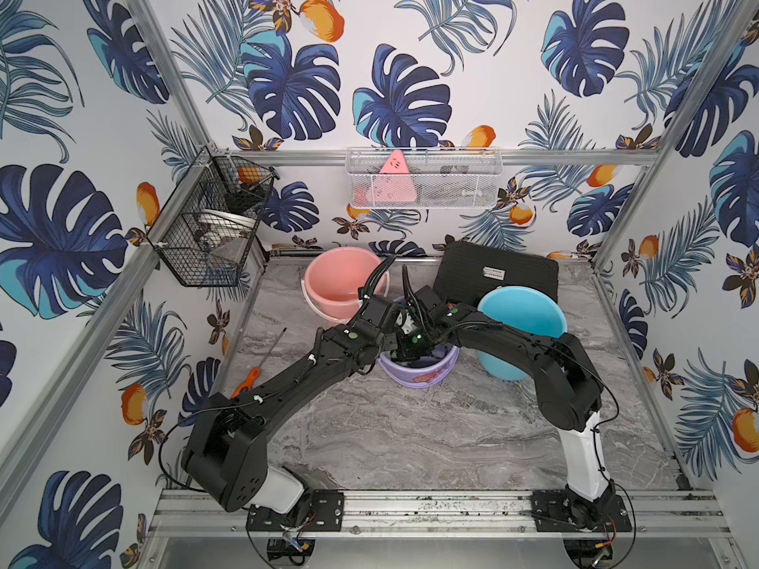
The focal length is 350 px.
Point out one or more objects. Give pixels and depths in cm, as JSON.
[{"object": "black plastic tool case", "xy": [471, 271], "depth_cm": 111.4}, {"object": "aluminium front rail", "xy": [662, 515], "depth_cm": 77.2}]
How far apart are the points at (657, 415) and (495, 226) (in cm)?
70.4
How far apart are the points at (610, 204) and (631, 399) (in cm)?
58.4
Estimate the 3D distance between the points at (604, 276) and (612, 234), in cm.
17.4
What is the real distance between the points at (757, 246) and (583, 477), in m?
0.557
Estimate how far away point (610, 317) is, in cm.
112.0
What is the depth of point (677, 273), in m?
0.900
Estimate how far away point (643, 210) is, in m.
1.059
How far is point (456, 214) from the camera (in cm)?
112.6
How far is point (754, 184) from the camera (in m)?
0.697
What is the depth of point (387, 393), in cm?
93.5
